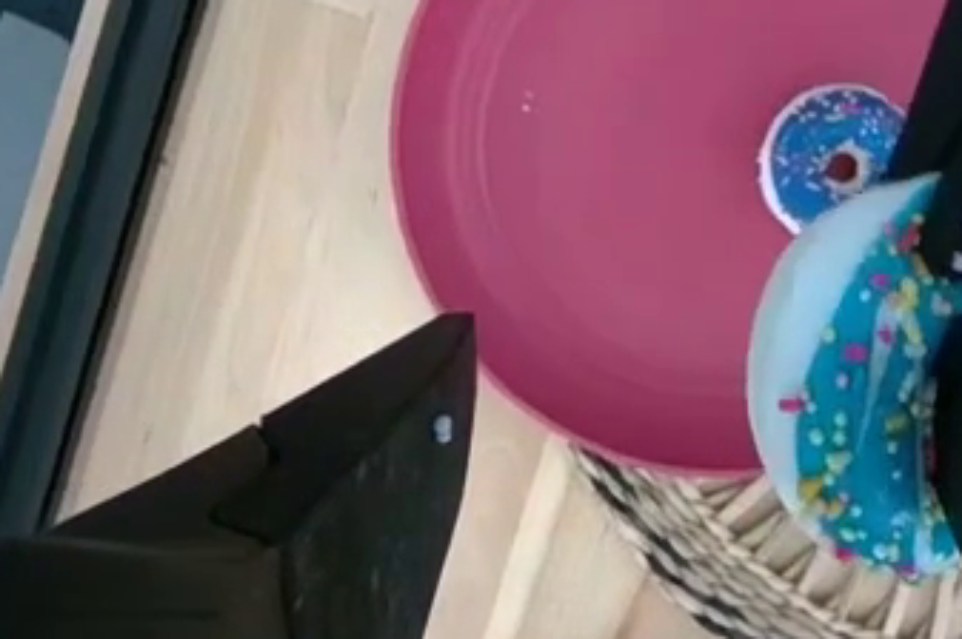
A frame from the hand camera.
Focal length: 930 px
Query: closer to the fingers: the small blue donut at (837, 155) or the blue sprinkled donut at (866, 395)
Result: The blue sprinkled donut.
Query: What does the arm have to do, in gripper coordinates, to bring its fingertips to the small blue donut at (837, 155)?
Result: 2.1 inches right, 1.1 inches down, 6.6 inches forward.
